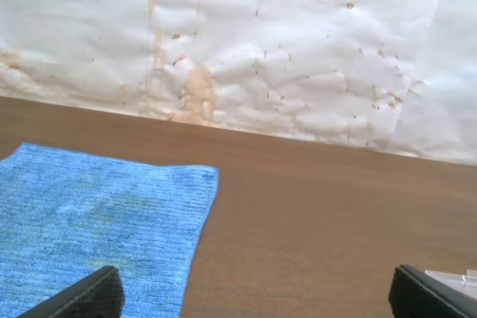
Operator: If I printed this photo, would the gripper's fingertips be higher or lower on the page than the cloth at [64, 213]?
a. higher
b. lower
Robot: b. lower
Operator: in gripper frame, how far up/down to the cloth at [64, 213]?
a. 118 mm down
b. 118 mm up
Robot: a. 118 mm down
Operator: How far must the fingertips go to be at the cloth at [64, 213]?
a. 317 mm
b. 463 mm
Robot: a. 317 mm
